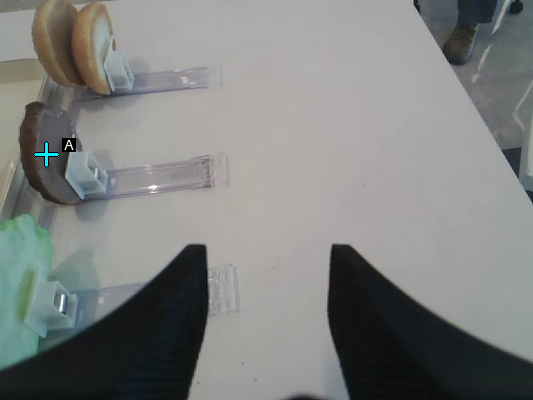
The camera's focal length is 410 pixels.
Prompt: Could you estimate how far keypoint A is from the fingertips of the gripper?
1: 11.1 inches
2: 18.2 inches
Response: 1: 11.1 inches

